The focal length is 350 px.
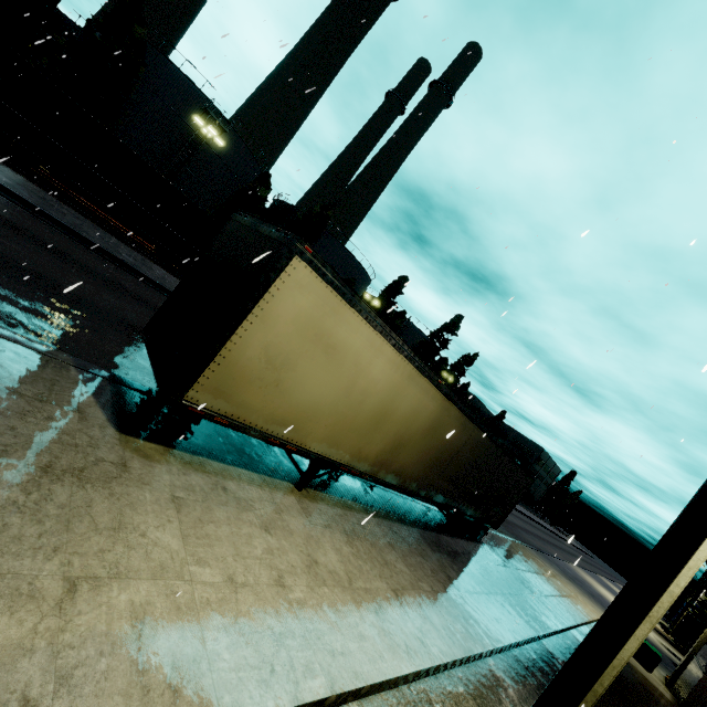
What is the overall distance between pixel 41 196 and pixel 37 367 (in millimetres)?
15490

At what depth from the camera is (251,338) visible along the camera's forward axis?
4969 mm

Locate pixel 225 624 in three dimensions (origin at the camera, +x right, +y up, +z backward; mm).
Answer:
(-1246, -2649, -3453)

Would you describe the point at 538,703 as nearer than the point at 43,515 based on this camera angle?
Yes

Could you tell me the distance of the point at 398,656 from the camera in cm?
480

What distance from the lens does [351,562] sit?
6.14 meters

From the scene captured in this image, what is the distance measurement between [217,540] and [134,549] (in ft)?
3.53

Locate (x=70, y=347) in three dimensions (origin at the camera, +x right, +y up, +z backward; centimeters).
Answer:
(-525, 11, -655)

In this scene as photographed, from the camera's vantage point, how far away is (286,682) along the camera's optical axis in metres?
3.36

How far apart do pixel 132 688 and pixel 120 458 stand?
261 cm

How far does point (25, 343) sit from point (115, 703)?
4.94 meters

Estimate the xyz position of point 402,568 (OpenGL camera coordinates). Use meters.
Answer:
(1.03, -4.48, -7.38)

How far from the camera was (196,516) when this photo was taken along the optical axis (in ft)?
14.7

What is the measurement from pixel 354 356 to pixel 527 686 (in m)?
7.56

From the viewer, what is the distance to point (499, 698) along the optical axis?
6051mm

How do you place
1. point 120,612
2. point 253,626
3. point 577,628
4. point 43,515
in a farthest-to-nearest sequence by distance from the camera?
point 577,628 → point 253,626 → point 43,515 → point 120,612

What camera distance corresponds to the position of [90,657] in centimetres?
250

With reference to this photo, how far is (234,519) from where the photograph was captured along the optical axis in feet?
16.3

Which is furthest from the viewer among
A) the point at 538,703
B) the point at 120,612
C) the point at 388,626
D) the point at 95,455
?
the point at 388,626

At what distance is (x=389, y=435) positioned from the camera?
7832mm

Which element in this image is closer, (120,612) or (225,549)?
(120,612)

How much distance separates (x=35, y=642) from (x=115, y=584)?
0.69 meters

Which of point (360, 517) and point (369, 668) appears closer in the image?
point (369, 668)
